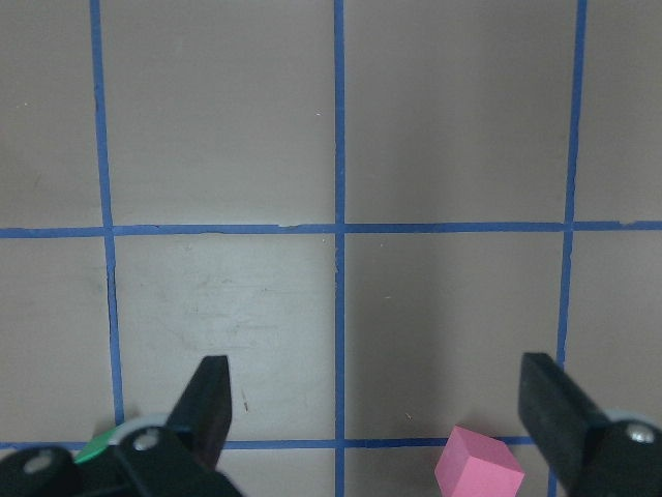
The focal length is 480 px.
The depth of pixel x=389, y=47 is 47.8 cm.
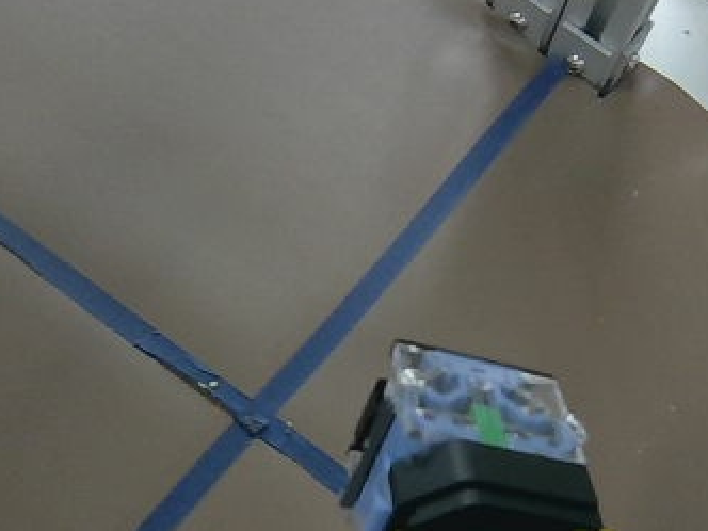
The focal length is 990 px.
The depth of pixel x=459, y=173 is 41.1 cm.
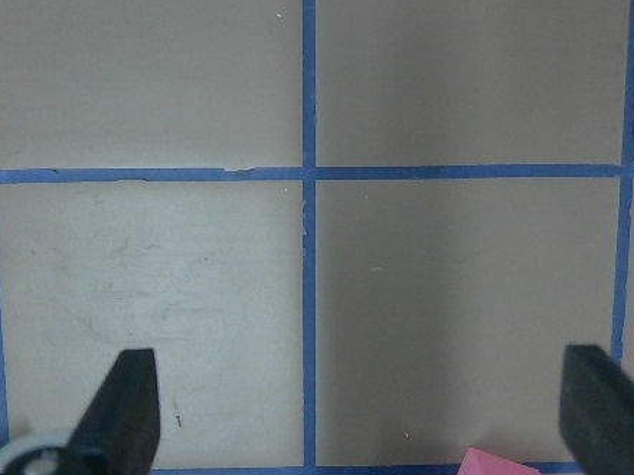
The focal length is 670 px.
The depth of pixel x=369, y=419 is 53.7 cm.
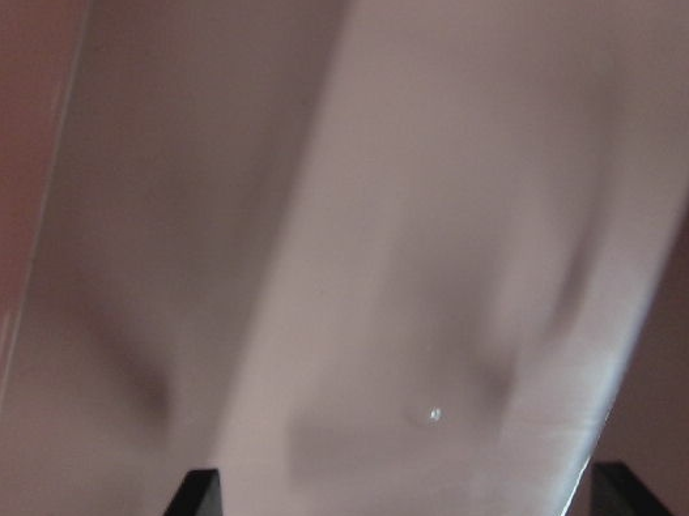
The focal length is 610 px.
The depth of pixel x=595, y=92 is 15.0 cm.
